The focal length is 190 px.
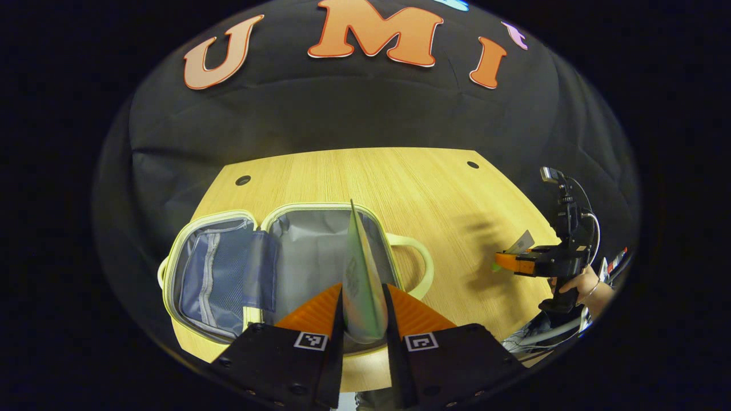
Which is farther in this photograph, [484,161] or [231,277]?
[484,161]

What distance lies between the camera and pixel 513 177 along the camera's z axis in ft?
2.899

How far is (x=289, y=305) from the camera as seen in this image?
0.258 m

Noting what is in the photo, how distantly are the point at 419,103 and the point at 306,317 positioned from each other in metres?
0.686

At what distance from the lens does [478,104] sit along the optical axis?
0.526 metres

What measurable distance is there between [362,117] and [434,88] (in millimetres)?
288

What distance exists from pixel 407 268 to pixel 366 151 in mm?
523

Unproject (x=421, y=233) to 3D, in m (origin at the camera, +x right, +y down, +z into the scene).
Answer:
(0.133, 0.064, 0.409)

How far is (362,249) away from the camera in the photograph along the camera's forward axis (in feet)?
0.362

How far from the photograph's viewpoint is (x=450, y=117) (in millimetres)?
572

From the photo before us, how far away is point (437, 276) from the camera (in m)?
0.327

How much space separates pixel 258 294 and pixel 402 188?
18.49 inches

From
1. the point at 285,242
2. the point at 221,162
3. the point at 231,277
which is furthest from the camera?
the point at 221,162

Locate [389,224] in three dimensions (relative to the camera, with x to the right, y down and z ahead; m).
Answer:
(0.059, 0.041, 0.427)

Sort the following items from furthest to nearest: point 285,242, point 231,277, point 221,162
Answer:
point 221,162 > point 285,242 > point 231,277

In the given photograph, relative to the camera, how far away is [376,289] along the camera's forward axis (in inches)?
4.03

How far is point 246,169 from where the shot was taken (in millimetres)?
567

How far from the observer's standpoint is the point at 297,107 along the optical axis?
46.1 centimetres

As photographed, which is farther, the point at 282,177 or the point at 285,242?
the point at 282,177

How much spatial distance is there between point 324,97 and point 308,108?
0.067 m

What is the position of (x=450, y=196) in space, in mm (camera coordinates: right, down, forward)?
(259, -43, 510)

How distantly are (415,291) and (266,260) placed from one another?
25.3 centimetres

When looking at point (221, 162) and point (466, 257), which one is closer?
point (466, 257)
